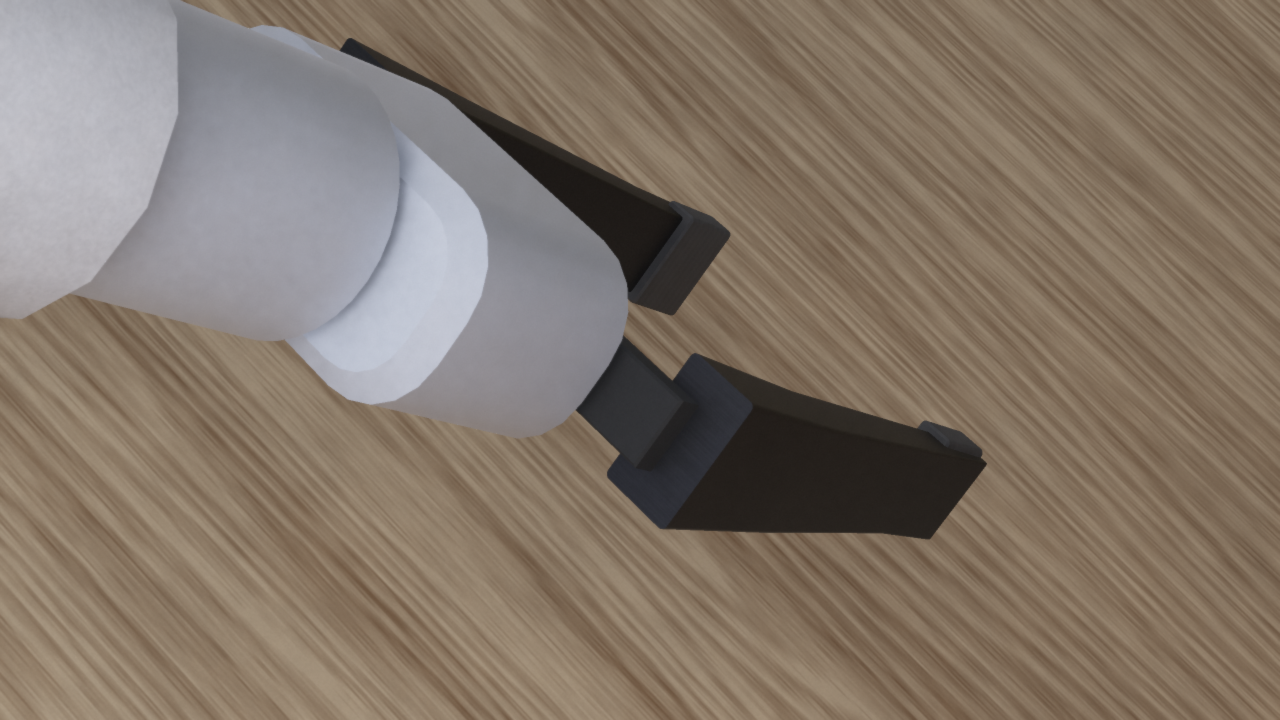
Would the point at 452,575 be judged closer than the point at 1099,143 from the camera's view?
Yes

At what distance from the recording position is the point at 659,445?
40.7 cm

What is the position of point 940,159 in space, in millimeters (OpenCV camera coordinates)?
(88, -59, 722)

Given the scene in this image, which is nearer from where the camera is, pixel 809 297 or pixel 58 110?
pixel 58 110

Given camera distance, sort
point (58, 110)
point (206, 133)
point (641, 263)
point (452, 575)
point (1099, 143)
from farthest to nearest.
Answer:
point (1099, 143) > point (452, 575) > point (641, 263) > point (206, 133) > point (58, 110)

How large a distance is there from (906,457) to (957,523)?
18.7cm

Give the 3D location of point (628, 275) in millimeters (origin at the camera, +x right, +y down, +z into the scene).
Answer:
(-3, -18, 536)

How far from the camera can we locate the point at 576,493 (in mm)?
625

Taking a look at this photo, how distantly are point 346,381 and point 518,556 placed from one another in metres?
0.235

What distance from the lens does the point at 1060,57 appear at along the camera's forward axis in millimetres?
758

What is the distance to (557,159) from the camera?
19.65 inches

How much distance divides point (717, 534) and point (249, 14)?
196mm

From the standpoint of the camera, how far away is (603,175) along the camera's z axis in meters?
0.518

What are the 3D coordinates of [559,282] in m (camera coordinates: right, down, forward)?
(-0.013, -0.012, 0.389)

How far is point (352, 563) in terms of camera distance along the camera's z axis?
0.597 m

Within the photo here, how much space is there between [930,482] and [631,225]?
0.087 m

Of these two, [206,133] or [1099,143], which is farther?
[1099,143]

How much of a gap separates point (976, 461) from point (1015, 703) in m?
0.144

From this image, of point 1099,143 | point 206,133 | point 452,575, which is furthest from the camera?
point 1099,143

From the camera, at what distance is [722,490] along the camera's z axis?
1.361ft

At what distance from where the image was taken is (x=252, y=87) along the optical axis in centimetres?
34.9

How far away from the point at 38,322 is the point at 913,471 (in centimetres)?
24.2

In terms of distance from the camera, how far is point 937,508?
1.651 feet
